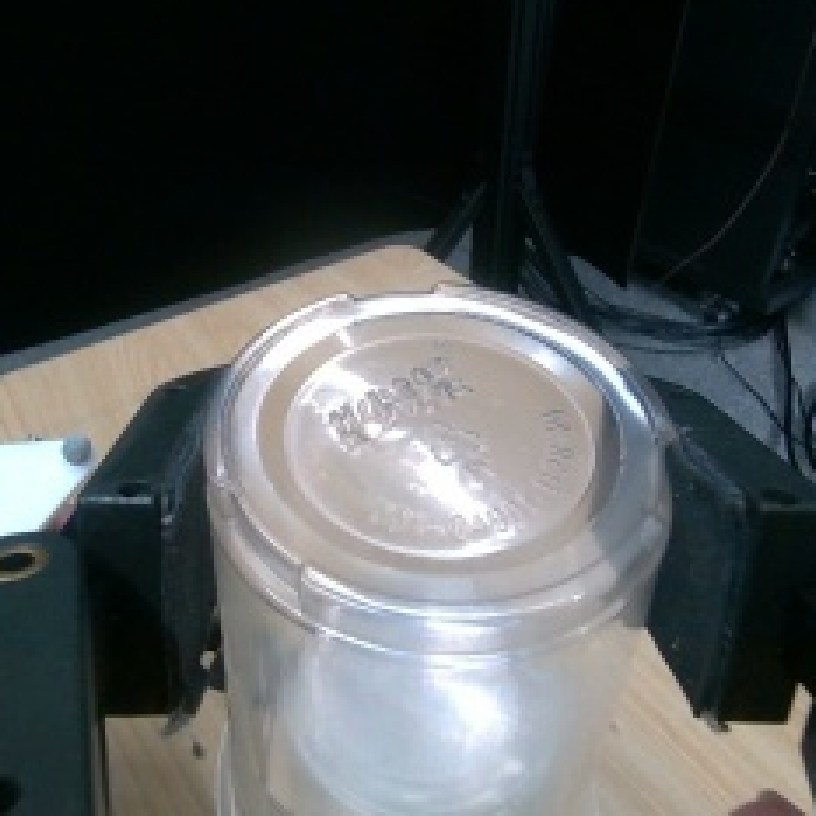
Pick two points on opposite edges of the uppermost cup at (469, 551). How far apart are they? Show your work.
Real span ≈ 4.8 cm
Endpoints: (215, 551), (663, 551)
Span in pixels = 663 − 215 = 448 px
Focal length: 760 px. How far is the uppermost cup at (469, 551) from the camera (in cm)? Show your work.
Depth = focal length × real span ÷ span in pixels = 760 × 4.8 ÷ 448 = 8.1 cm
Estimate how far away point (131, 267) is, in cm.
112.1
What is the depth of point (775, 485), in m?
0.07
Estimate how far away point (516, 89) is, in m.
1.36
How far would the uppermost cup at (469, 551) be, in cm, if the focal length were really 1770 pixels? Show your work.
Depth = focal length × real span ÷ span in pixels = 1770 × 4.8 ÷ 448 = 19.0 cm
